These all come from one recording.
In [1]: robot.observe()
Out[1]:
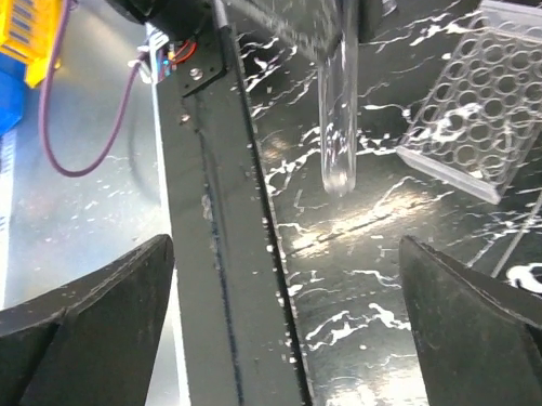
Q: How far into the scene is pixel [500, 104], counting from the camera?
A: 0.310 m
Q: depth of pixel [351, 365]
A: 0.329 m
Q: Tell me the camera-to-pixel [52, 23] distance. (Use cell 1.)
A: 0.770 m
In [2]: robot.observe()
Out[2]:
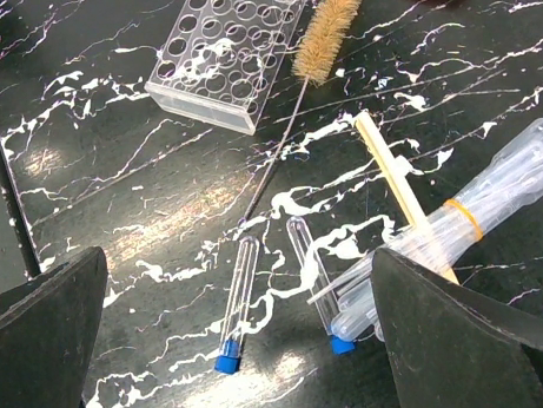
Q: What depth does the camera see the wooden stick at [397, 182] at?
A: 0.290 m
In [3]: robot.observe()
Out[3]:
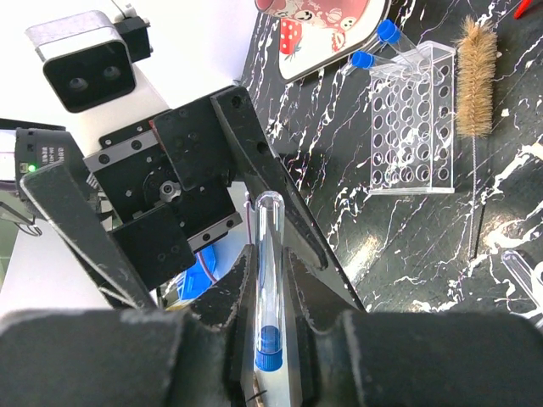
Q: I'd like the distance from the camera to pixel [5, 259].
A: 1.604 m
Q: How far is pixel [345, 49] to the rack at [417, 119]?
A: 0.152 m
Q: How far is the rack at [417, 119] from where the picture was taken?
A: 0.334 m
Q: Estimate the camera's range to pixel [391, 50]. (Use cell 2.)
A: 0.324 m
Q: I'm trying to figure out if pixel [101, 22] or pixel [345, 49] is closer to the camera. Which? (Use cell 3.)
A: Pixel [101, 22]
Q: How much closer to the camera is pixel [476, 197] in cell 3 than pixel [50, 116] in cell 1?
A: 0.416 m
